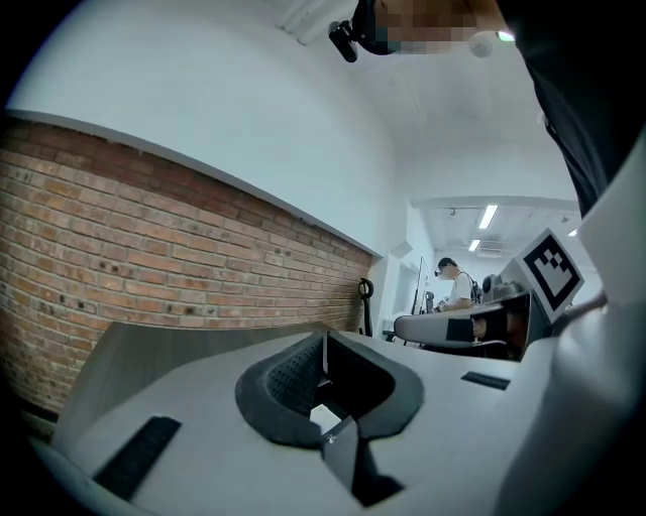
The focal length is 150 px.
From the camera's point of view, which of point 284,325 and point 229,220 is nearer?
point 229,220

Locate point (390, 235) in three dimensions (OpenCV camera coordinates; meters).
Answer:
(0.716, -0.250, 1.574)

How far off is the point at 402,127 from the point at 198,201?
97.94 inches

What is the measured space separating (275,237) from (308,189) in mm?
316

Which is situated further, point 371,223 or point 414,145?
point 414,145

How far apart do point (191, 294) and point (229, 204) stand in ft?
1.441

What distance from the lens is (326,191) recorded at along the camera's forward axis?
87.9 cm

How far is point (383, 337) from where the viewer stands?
147.6cm

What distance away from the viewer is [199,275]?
1.794 ft

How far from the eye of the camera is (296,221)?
2.968 ft

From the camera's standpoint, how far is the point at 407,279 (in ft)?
8.049

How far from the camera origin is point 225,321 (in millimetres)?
631

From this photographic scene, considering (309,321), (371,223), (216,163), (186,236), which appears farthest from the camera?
(371,223)

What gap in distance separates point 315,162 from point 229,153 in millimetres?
475

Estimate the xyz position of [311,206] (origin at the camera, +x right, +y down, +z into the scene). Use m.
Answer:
(-0.070, -0.285, 0.803)

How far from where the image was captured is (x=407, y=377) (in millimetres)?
50

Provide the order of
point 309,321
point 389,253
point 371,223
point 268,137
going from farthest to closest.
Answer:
point 389,253
point 371,223
point 309,321
point 268,137

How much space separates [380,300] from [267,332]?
3.766 ft

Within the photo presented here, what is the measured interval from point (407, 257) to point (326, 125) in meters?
2.207

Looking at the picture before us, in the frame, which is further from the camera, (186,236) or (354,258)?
(354,258)

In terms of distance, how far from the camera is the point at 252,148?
21.17 inches

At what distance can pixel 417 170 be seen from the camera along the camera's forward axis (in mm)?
1562

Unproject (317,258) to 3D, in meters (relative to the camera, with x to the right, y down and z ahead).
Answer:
(-0.048, 0.002, 1.059)

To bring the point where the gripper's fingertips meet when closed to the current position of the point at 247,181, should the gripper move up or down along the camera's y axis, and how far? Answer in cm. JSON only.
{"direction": "up", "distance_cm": 36.6}

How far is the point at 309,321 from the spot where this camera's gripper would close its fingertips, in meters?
1.017

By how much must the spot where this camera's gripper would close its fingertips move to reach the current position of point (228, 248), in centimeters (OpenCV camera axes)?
(-44.9, -9.9, 52.7)

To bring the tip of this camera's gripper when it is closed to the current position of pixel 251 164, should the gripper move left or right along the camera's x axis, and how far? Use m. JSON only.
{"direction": "left", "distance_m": 0.312}
